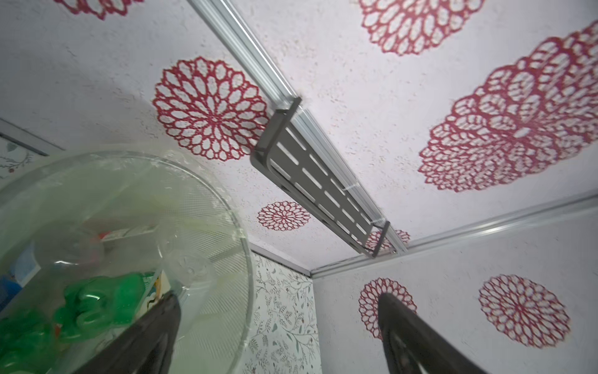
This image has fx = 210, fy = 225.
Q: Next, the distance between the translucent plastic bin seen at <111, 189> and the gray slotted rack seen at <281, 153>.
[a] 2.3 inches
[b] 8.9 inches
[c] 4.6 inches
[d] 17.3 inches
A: b
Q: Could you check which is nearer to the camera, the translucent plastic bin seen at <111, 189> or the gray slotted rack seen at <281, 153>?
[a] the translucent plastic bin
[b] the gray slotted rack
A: a
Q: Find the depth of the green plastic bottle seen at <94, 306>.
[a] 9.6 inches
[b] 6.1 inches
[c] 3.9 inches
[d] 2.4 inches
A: a
